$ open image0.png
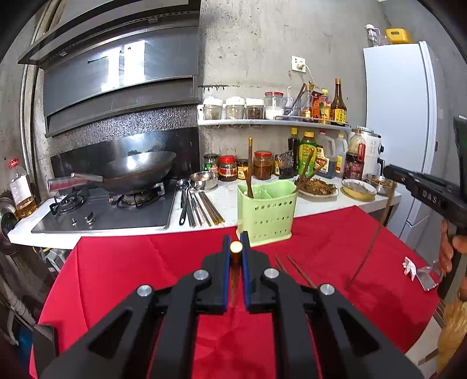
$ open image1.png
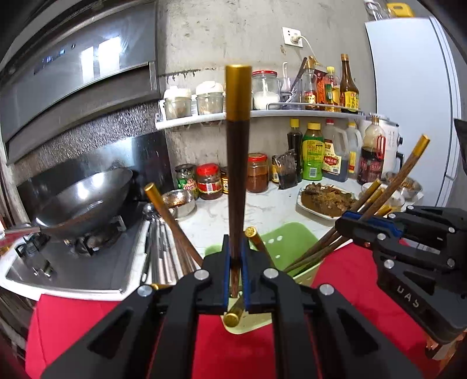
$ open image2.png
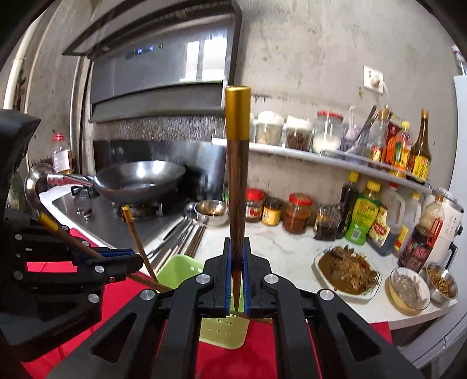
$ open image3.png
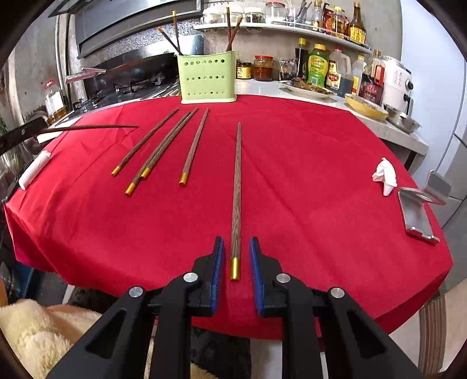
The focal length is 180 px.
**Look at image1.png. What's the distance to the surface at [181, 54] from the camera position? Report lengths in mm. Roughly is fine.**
450 millimeters

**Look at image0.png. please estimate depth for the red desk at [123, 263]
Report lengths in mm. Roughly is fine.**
357 millimeters

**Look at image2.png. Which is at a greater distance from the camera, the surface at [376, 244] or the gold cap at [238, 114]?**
The surface at [376, 244]

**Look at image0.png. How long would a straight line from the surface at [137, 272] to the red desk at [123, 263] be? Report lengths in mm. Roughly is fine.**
59 millimeters

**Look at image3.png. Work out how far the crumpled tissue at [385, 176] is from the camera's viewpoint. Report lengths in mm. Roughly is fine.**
170 millimeters

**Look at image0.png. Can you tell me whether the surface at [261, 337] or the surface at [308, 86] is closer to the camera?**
The surface at [261, 337]

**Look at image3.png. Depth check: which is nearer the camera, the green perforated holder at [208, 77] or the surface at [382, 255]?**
The surface at [382, 255]

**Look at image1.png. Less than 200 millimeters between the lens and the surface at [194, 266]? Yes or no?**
No

